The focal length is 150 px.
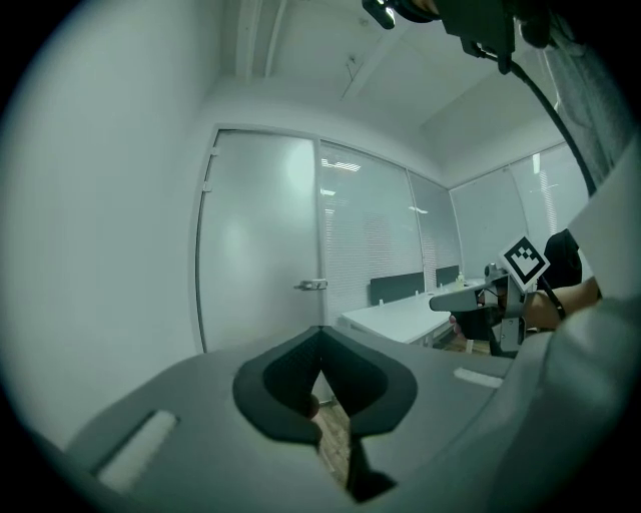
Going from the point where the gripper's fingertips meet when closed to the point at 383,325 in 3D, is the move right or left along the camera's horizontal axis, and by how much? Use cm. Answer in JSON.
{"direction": "right", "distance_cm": 35.2}

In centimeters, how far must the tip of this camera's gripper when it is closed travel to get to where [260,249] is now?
96.6

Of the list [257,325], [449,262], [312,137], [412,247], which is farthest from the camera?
[449,262]

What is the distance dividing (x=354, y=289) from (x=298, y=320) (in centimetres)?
50.1

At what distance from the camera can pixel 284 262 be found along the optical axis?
1025mm

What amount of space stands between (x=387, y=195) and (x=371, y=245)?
611mm

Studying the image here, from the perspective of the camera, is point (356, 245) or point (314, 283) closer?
point (314, 283)

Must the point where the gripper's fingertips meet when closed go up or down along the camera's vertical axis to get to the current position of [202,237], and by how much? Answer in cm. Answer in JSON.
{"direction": "up", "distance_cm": 15.3}

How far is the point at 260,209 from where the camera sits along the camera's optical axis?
3.288ft

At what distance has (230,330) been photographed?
33.33 inches

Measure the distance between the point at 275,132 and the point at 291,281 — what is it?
49.62 inches

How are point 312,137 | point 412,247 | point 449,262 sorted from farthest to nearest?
point 449,262
point 412,247
point 312,137

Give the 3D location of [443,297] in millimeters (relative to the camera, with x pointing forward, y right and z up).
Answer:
(201, 198, -72)

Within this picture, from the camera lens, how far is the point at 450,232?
6.130 feet

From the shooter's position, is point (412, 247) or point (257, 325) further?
point (412, 247)

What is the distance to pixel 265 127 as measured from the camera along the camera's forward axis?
103.7 centimetres

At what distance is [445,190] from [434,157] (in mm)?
659

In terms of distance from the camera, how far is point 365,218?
1.316 metres

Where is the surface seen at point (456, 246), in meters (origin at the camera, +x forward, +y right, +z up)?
(1.901, 2.116, 0.093)

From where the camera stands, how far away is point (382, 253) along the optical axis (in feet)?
4.392

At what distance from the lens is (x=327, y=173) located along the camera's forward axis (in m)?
1.236

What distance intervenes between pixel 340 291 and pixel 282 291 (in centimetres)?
44.1

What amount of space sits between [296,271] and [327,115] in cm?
166.4

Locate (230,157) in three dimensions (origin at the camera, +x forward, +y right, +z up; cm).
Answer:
(95.0, -70.3, 74.0)

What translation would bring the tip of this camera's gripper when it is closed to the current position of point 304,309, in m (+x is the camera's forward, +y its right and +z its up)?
(0.928, -0.127, -0.351)

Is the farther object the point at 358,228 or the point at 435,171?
the point at 435,171

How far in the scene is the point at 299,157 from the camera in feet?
3.774
